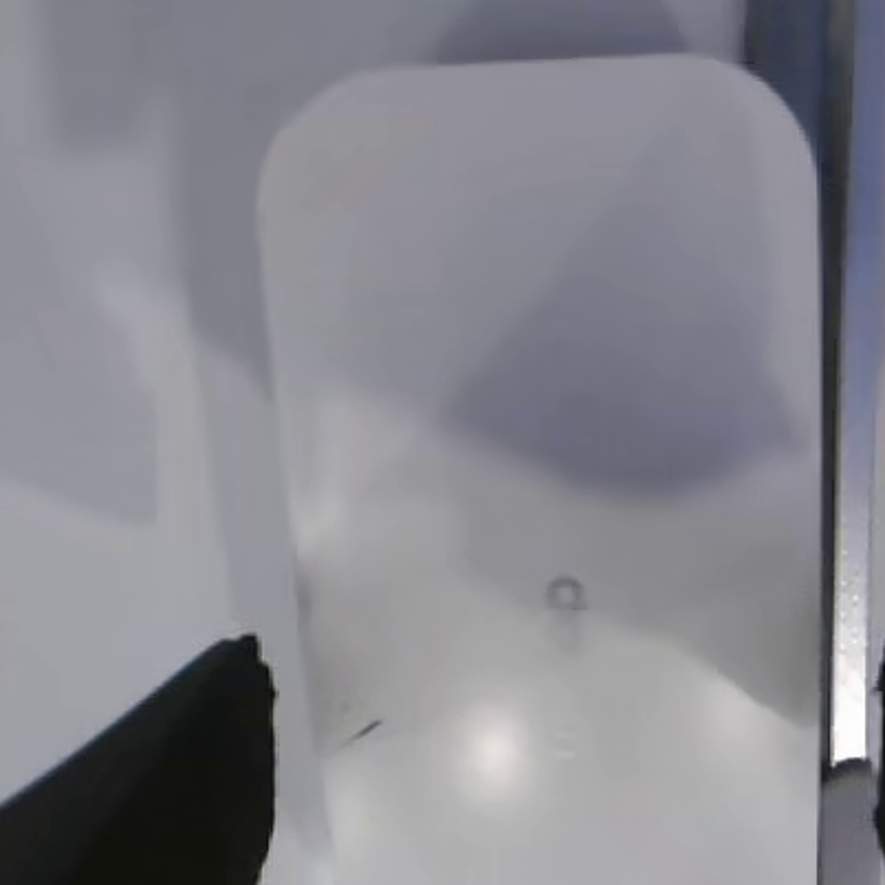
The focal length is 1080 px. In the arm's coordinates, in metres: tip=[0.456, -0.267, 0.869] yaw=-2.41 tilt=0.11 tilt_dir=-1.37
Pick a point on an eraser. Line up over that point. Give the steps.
Eraser: at (547, 494)
Spot straight below the gripper: (567, 658)
Error right in the picture ≈ -0.002 m
Error up in the picture ≈ 0.020 m
Picture right, in the arm's axes = (cos(yaw), sin(yaw)) = (cos(-2.41), sin(-2.41)) = (-0.744, -0.668)
Picture up, in the arm's axes = (-sin(yaw), cos(yaw)) = (0.668, -0.744)
Move = error right · picture right + error up · picture up = -0.002 · (-0.744, -0.668) + 0.020 · (0.668, -0.744) = (0.015, -0.014) m
Target = tip + move = (0.456, -0.267) + (0.015, -0.014) = (0.471, -0.281) m
Length of the move = √(0.015² + (-0.014)²) = 0.021 m
Lined up before the move (within 0.02 m)? 0.021 ≥ 0.02, so no
